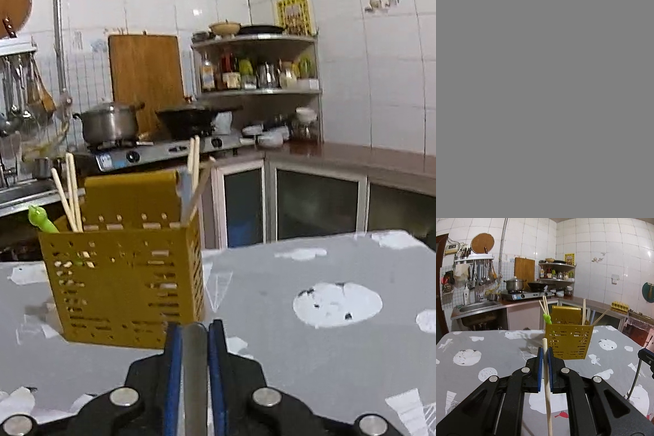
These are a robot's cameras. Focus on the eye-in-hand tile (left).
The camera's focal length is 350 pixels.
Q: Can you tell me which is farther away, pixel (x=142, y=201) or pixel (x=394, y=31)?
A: pixel (x=394, y=31)
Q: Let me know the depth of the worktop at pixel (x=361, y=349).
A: 0.31 m
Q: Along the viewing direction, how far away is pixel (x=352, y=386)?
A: 0.26 m
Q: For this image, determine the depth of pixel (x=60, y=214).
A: 1.18 m
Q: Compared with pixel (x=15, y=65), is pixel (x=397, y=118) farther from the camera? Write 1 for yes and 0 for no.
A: 1
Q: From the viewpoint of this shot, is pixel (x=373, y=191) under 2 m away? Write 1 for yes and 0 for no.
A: 1
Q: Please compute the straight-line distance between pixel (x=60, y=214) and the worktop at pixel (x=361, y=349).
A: 1.14 m
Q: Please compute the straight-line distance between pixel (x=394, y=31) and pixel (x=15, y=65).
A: 1.87 m
